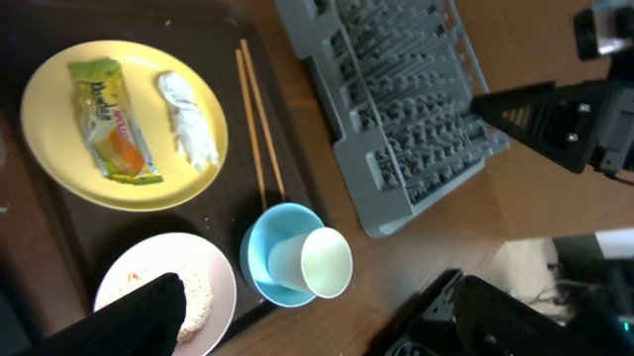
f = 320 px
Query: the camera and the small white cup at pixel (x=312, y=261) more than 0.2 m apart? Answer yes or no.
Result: yes
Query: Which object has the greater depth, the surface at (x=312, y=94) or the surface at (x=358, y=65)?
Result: surface at (x=312, y=94)
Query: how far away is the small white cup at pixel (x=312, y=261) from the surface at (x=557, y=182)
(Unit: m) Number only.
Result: 0.758
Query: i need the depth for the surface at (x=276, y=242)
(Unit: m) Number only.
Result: 0.410
